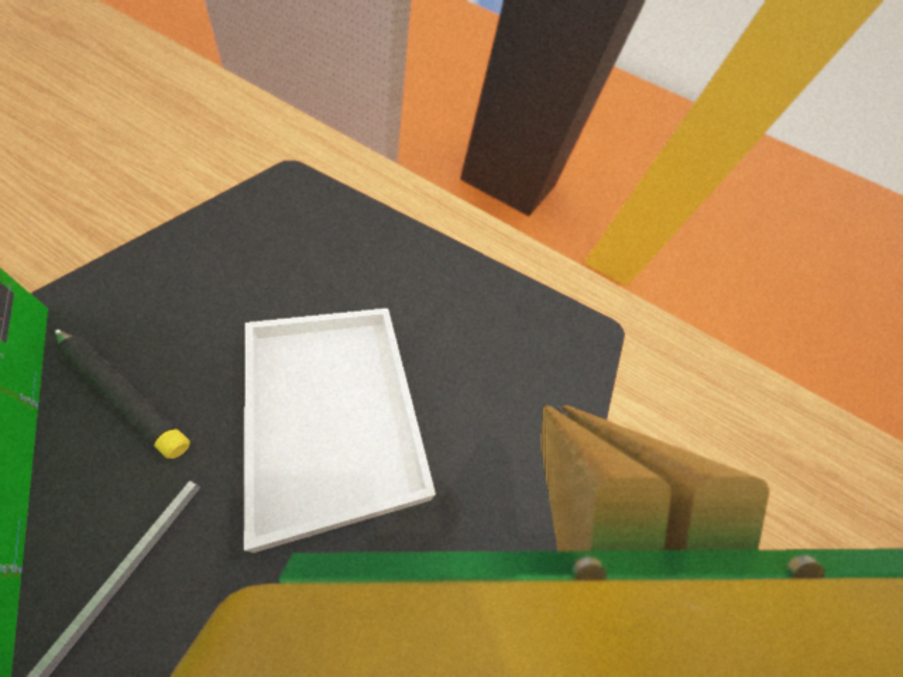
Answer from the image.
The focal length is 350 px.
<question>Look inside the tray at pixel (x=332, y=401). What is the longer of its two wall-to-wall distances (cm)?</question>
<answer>10 cm</answer>
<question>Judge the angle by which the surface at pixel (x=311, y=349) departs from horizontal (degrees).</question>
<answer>0°</answer>
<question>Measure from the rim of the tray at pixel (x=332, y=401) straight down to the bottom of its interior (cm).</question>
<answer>1 cm</answer>
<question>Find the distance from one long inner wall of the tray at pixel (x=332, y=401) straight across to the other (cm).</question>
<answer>7 cm</answer>
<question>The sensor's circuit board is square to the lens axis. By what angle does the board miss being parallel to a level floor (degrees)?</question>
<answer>37°</answer>
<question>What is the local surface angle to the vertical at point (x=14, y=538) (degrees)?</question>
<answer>0°</answer>
